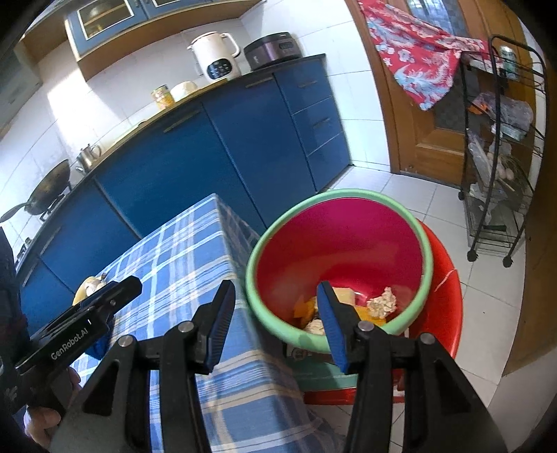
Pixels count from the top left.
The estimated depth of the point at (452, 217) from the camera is 76.1 cm.
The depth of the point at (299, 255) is 38.3 cm.
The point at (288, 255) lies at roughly 36.3 cm from the camera.
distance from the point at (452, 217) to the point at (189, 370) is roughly 111.8 cm
